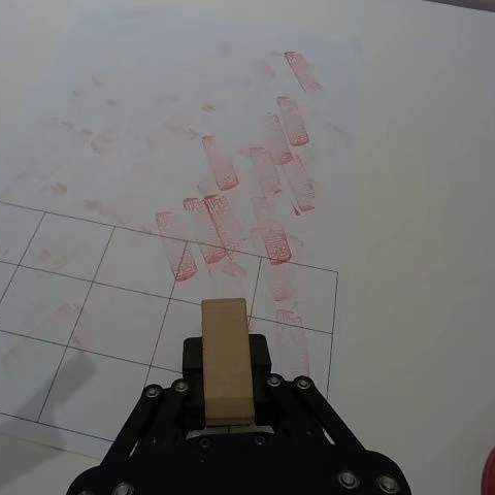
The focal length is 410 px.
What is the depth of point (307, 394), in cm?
14.2
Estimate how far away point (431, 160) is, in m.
0.212
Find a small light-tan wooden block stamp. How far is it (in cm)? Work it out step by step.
Location: (226, 344)
Opposite edges: (224, 299), (230, 424)
Span in the image = sqrt((230 - 224)^2 + (424 - 299)^2) = 125 px
Real span ≈ 4.6 cm
Depth = focal length * real span / span in the image = 410 * 4.6 / 125 = 15.1 cm
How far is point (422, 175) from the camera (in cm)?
20.8
